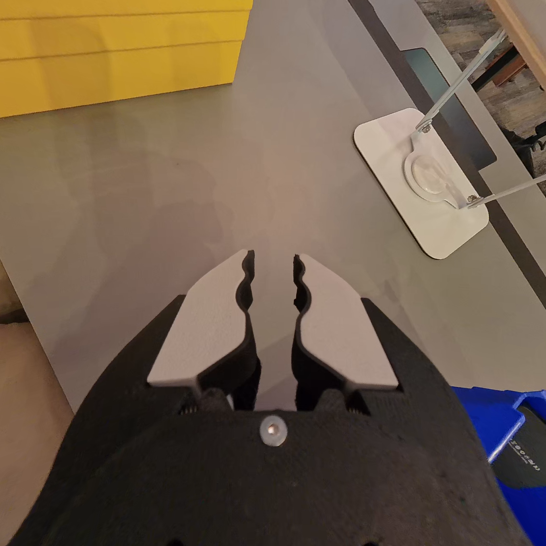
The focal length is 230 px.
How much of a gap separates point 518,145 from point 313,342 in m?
2.095

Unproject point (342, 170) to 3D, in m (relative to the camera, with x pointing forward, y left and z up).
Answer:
(0.312, -0.094, 0.140)

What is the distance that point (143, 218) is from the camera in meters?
0.227

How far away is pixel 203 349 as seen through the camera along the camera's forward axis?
71 millimetres

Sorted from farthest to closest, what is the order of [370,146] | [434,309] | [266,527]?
[370,146] → [434,309] → [266,527]

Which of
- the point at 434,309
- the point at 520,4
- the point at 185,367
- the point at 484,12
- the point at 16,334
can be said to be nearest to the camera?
the point at 185,367

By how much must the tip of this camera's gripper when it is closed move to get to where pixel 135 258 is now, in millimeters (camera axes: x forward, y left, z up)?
(73, 130, 3)

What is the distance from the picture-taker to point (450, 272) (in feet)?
1.062

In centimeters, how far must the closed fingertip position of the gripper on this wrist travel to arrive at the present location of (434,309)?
27.0

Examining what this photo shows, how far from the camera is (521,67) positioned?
5.613 ft

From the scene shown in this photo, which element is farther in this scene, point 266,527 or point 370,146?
point 370,146

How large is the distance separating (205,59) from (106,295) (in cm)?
26.2

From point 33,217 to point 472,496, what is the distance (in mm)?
308

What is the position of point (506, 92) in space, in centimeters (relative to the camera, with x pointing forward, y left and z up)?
(189.8, -193.1, 149.3)

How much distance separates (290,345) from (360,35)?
0.521 m

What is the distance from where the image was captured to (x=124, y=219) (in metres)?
0.221

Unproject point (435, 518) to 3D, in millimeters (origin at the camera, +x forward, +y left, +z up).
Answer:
(39, -27, -41)

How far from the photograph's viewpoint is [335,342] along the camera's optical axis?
0.074m

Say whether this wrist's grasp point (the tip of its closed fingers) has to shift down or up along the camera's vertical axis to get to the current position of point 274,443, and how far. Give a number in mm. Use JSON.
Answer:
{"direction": "down", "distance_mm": 48}

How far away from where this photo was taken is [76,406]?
0.181m

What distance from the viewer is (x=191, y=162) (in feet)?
0.834

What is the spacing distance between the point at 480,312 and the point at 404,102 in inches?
13.93

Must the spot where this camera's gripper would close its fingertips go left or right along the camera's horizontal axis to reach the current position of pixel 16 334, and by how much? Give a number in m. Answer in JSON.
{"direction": "left", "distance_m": 0.259}

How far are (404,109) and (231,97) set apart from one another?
28.1cm

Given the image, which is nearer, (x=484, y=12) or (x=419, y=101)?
(x=419, y=101)

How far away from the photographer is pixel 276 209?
10.64 inches

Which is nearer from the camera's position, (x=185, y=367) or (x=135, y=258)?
(x=185, y=367)
